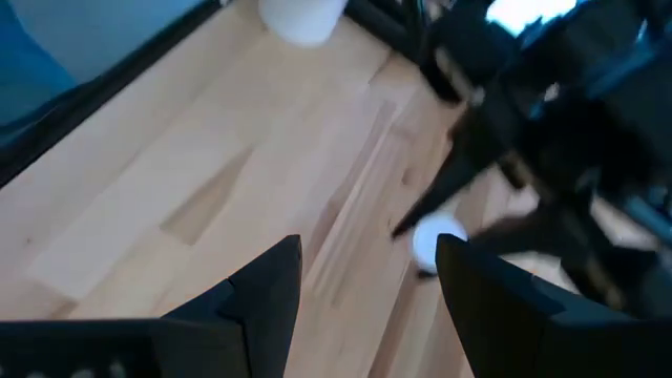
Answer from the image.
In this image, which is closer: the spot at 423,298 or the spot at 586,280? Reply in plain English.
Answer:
Comparing how far the spot at 423,298 and the spot at 586,280 are from the camera, the nearer is the spot at 586,280.
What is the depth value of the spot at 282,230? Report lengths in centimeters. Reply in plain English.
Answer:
Measured from the camera, the spot at 282,230 is 30.9 cm away.
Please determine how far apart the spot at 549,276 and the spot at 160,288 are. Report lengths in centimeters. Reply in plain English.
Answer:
The distance of the spot at 549,276 from the spot at 160,288 is about 41.9 cm.
